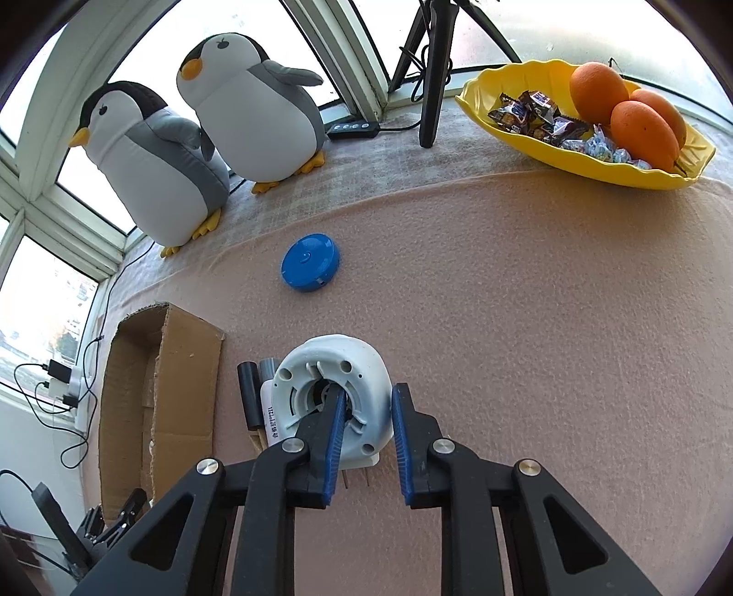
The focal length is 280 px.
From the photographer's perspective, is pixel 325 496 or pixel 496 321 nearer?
pixel 325 496

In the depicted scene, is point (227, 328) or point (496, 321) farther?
point (227, 328)

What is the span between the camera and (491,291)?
0.542 ft

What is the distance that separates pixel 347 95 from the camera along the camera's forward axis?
10.61 inches

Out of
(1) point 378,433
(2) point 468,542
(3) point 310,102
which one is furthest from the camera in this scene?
(3) point 310,102

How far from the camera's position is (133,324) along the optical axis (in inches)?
9.28

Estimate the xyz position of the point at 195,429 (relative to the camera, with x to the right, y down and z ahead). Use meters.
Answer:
(-0.136, 0.087, 0.181)

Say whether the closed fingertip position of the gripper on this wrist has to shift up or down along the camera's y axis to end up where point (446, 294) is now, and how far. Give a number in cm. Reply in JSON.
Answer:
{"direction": "up", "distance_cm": 5.2}

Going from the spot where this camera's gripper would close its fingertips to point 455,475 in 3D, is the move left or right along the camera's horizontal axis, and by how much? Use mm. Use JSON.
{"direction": "right", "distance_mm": 22}

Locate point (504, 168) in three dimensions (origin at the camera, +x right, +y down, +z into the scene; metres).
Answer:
(0.117, -0.129, 0.199)

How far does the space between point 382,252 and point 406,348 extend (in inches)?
3.01

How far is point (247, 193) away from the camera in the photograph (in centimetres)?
33.5

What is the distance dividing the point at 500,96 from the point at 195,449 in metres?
0.423

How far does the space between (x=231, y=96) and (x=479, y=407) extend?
1.114 feet

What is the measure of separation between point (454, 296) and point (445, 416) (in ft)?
0.242

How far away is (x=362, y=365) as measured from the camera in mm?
114

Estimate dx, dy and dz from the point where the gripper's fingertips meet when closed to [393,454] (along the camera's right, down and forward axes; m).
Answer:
(0.014, 0.043, 0.022)

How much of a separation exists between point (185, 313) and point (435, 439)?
210mm

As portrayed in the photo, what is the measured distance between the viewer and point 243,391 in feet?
0.622

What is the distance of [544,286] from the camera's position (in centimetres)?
15.3

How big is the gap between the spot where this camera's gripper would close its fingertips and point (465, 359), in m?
0.063

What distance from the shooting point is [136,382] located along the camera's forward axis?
0.256m

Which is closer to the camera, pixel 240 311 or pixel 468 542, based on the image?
pixel 468 542

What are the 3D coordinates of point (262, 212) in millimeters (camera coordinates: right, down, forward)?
(-122, -122, 296)

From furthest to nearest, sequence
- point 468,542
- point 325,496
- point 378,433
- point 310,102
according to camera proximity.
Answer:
point 310,102, point 378,433, point 325,496, point 468,542

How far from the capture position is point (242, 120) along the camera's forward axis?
0.220m

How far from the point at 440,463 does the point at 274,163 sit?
1.052ft
